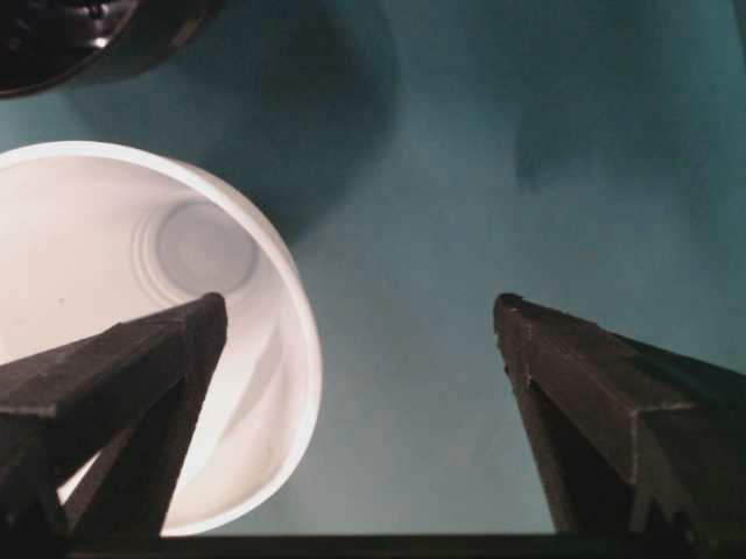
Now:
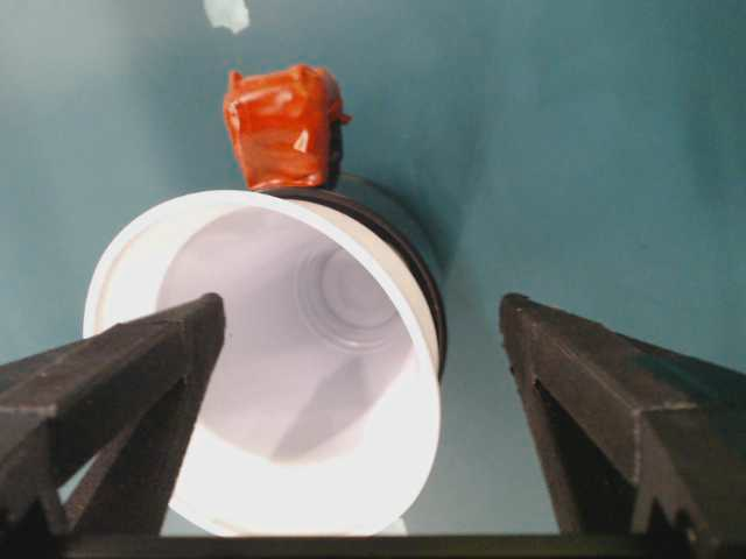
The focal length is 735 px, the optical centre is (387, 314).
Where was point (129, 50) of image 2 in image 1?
out of view
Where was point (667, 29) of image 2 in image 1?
out of view
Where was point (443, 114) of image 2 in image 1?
out of view
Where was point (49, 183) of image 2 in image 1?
out of view
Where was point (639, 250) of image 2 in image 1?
out of view
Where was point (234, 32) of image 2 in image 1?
out of view
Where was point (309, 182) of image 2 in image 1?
out of view
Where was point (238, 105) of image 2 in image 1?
out of view
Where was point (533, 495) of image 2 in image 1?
[397, 222]
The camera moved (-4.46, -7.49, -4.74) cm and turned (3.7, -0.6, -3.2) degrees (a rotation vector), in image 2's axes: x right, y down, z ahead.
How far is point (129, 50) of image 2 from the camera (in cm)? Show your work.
Same point in image 1: out of view, so can't triangulate
Depth by eye ≈ 21.9 cm
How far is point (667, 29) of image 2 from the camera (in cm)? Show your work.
Same point in image 1: out of view, so can't triangulate
Depth by eye ≈ 21.0 cm
